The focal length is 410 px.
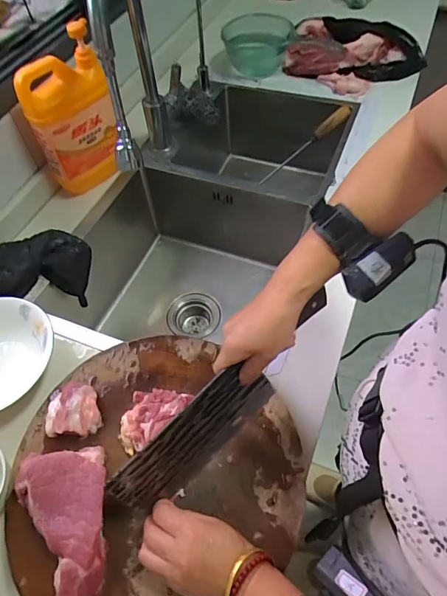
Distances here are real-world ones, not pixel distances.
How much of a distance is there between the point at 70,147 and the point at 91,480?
0.549 meters

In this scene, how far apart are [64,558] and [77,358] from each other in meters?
0.280

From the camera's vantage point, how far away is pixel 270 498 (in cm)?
45.1

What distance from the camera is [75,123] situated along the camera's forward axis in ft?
2.462

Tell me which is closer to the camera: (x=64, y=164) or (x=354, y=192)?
(x=354, y=192)

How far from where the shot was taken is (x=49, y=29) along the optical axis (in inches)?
28.07

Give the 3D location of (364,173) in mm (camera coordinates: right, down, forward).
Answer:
(134, -118, 392)

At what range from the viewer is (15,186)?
2.351 feet

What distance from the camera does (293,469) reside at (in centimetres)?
46.4

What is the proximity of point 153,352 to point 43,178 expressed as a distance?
44.7 centimetres

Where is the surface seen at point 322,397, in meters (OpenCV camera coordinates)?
(0.133, 0.134, 0.552)

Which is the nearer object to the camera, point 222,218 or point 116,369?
point 116,369

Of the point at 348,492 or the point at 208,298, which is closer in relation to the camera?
the point at 348,492

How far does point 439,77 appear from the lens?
1195mm

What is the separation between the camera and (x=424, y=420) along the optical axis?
0.271 m

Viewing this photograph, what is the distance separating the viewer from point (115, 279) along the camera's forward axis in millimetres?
1082

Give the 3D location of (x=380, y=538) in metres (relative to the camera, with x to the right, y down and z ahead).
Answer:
(0.126, 0.193, 0.331)

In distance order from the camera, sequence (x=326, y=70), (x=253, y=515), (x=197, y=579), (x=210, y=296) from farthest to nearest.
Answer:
(x=326, y=70) > (x=210, y=296) > (x=253, y=515) > (x=197, y=579)

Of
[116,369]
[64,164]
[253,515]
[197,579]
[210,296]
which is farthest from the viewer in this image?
[210,296]

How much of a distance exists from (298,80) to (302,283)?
2.597 ft

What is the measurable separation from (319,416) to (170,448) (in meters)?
0.211

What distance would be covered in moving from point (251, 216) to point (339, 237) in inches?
18.63

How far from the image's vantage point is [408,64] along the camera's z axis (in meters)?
0.980
